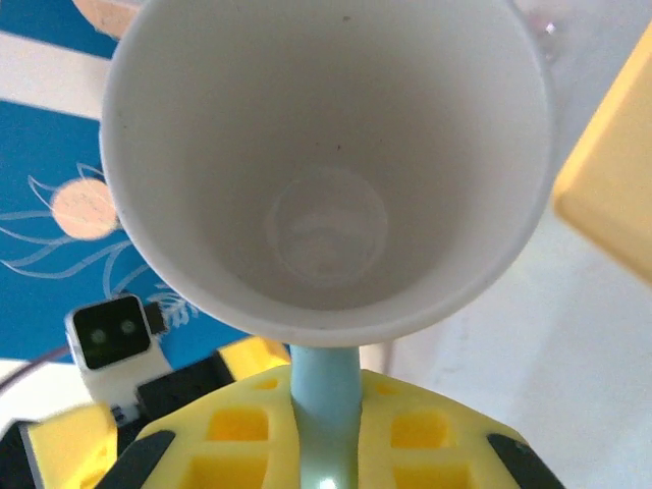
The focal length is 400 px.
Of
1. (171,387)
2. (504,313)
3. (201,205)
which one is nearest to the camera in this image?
(201,205)

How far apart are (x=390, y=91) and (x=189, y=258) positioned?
70mm

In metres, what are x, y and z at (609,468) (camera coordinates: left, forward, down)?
(-0.239, 0.332, 0.187)

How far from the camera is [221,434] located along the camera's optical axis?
0.07 meters

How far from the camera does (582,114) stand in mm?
414

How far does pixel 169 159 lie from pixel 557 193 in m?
0.43

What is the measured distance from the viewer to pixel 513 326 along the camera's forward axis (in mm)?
460

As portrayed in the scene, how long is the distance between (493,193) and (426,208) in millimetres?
32

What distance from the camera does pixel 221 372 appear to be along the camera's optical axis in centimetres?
26.6

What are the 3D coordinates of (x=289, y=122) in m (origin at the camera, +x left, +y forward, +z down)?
(0.010, 0.122, -0.037)

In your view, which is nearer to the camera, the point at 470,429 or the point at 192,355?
the point at 470,429

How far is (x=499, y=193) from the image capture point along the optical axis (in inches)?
3.26

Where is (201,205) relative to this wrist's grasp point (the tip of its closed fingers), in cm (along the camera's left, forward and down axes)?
(3.3, 1.0, -4.4)

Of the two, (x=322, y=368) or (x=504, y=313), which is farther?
(x=504, y=313)

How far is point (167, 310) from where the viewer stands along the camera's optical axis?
2.312 ft

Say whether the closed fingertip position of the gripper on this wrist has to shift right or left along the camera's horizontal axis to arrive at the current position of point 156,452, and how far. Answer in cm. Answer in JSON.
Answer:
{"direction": "left", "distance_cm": 2.6}

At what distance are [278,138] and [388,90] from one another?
0.04 m

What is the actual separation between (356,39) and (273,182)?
5.3 cm

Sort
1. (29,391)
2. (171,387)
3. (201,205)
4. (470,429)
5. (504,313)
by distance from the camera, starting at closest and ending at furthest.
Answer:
(470,429), (201,205), (171,387), (504,313), (29,391)

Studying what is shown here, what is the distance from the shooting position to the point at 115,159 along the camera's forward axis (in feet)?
0.24

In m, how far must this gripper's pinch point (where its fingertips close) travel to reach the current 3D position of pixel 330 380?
0.02

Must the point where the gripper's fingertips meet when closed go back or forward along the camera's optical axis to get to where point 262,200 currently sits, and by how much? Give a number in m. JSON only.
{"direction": "forward", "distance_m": 0.040}

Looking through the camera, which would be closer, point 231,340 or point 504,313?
point 504,313

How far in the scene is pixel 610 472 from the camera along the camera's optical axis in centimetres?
33.1

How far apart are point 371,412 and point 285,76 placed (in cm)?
8.6

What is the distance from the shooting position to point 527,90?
0.249 ft

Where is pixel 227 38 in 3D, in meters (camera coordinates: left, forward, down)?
(0.022, 0.092, -0.048)
